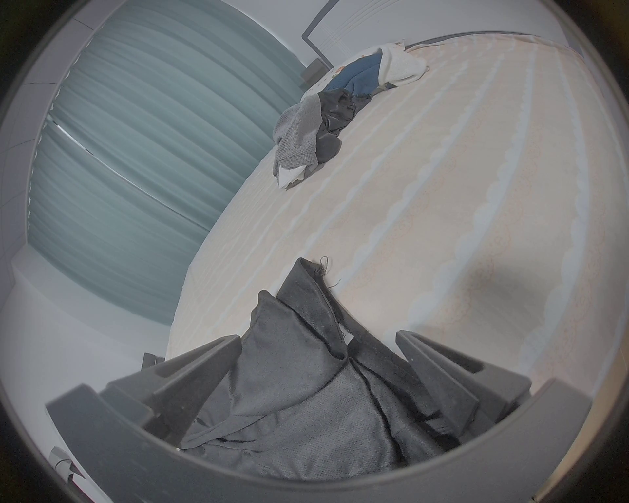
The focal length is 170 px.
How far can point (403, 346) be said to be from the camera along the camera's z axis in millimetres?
80

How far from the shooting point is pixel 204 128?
3.316 ft

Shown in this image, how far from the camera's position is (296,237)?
25.9 centimetres

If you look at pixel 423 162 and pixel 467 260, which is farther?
pixel 423 162

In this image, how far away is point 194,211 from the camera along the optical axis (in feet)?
4.313

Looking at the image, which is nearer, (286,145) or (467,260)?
(467,260)

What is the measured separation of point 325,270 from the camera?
0.187 m

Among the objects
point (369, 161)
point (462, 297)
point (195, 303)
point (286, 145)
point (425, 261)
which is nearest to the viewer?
point (462, 297)

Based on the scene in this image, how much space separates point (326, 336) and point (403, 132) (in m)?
0.287

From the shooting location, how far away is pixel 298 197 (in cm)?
32.3

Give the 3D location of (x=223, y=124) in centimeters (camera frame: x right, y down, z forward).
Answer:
(-72.5, -102.0, 106.0)

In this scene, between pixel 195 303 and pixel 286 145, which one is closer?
pixel 286 145

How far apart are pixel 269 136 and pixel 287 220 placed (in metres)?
1.361

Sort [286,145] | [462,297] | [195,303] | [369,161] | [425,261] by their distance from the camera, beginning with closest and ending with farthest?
[462,297] → [425,261] → [369,161] → [286,145] → [195,303]

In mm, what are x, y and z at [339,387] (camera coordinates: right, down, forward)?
(18, 96, 100)

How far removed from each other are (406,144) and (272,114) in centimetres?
148.0

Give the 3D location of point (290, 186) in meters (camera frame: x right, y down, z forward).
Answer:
(-0.057, -0.157, 0.387)

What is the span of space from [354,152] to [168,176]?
5.218 ft

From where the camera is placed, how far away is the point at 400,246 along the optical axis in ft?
0.459

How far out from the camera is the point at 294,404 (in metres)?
0.111

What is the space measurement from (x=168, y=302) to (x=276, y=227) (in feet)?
7.366

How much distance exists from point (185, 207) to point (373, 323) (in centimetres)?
171.0

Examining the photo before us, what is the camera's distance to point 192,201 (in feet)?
4.162
